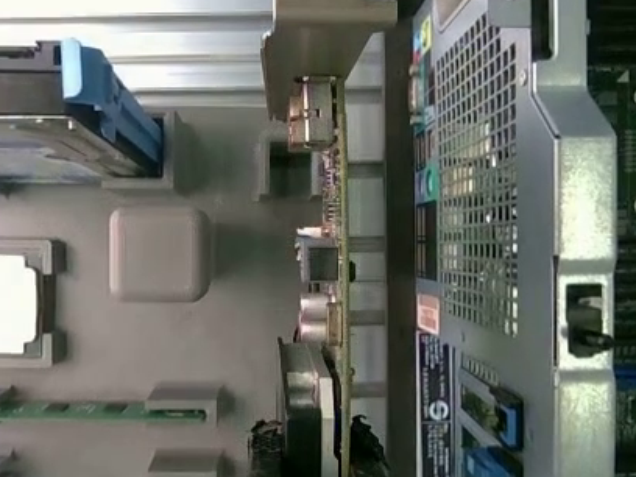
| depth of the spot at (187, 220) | 18.3 centimetres |
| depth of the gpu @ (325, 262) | 15.6 centimetres |
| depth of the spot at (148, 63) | 32.6 centimetres |
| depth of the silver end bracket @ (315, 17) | 12.7 centimetres |
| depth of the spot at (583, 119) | 17.4 centimetres |
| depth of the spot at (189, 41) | 32.8 centimetres |
